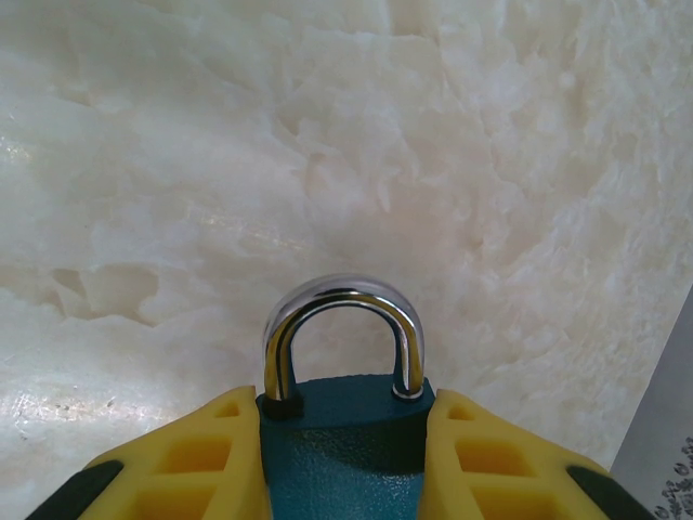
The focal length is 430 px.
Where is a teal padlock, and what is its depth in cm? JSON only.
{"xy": [342, 439], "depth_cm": 8.2}
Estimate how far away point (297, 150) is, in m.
0.206
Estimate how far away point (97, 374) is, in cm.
18.6
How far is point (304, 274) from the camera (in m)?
0.226
